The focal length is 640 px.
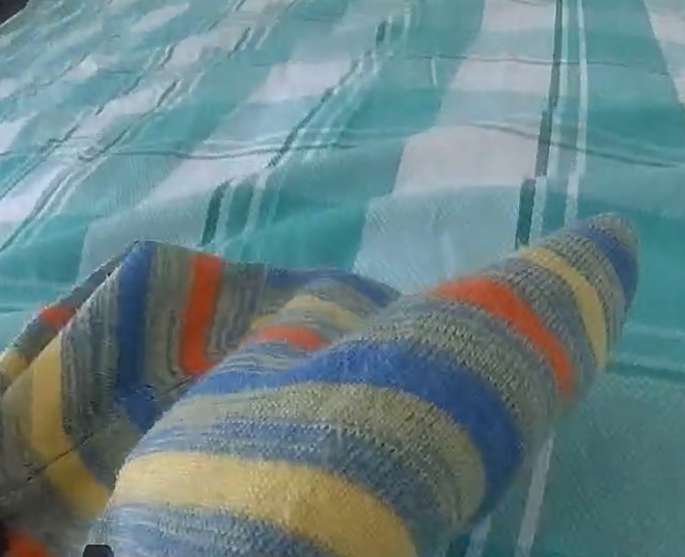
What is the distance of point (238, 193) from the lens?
36.3 centimetres

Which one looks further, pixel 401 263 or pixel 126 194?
pixel 126 194

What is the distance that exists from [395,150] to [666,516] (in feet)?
0.805

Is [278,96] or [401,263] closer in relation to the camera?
[401,263]

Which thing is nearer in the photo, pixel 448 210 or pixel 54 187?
pixel 448 210

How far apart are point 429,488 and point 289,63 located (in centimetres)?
54.1

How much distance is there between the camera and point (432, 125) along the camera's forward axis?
41.1 cm

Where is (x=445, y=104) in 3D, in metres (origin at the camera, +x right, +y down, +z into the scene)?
(0.076, -0.122, 0.436)

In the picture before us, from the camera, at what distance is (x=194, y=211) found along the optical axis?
0.365 metres

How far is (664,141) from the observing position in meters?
0.350

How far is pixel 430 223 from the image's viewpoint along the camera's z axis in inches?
12.28

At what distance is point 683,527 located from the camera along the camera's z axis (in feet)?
0.598

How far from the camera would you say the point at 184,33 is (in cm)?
75.2

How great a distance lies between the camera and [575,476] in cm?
20.6

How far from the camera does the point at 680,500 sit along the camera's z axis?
19.0cm

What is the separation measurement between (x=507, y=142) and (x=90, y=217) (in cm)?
26.9

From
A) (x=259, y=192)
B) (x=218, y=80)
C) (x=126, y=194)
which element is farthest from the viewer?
(x=218, y=80)

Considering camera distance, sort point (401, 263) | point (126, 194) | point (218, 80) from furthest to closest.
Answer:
1. point (218, 80)
2. point (126, 194)
3. point (401, 263)

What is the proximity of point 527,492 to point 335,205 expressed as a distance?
0.603 feet

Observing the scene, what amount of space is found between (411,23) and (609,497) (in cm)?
53.0

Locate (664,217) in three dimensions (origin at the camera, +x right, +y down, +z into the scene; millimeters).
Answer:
(161, -36, 289)

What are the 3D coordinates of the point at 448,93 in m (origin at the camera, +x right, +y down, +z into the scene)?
(0.083, -0.137, 0.457)

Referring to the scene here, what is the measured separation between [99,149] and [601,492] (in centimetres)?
45.8
